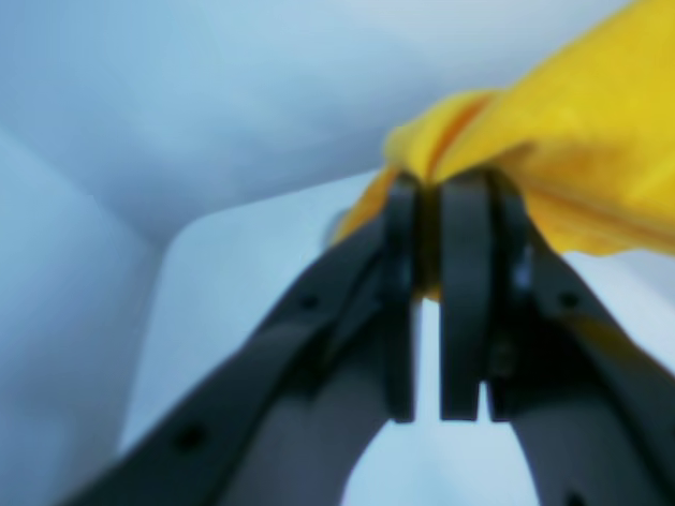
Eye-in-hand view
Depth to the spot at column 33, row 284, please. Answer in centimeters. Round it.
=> Its depth is about 68 cm.
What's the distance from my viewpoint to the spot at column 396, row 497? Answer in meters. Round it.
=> 0.44 m from the camera.
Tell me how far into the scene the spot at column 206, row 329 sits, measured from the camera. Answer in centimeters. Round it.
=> Its depth is about 66 cm.
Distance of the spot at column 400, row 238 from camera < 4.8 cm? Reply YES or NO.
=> NO.
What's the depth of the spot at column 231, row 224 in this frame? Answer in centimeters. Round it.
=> I'd say 74 cm.
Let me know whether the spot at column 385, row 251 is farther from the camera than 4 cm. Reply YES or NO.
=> YES.
